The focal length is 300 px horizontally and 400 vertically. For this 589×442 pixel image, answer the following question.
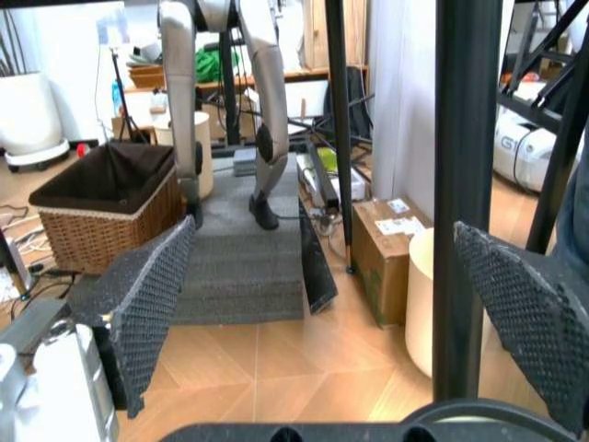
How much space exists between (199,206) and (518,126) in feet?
5.386

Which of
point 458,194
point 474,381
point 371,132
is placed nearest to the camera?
point 458,194

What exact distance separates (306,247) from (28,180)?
2.077m

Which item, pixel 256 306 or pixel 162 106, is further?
pixel 162 106

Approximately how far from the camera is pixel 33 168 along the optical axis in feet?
7.073

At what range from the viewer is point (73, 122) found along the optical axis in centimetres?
241.8

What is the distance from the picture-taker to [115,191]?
125.7cm

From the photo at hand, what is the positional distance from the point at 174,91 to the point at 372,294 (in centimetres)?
76.9

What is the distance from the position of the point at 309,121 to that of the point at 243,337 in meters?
1.526

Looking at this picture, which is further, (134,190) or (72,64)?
(72,64)

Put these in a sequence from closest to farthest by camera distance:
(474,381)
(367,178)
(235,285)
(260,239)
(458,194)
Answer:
(458,194) → (474,381) → (235,285) → (260,239) → (367,178)

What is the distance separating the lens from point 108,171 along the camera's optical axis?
1.217 metres

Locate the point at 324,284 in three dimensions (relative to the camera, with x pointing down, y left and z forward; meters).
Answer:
(0.161, -0.108, 0.993)

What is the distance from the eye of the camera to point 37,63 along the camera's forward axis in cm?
227.4

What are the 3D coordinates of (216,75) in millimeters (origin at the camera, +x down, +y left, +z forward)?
(-749, 524, 2080)

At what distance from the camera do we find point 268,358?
862 mm

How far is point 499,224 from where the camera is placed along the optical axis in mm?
1315

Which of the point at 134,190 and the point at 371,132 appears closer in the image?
the point at 134,190

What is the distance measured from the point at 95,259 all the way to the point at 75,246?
0.206 feet

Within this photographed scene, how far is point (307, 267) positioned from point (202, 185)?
58.5 centimetres

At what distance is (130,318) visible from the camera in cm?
7.6

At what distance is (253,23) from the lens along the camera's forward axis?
2.997 ft

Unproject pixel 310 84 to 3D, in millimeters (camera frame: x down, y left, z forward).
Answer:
(-730, -136, 2155)
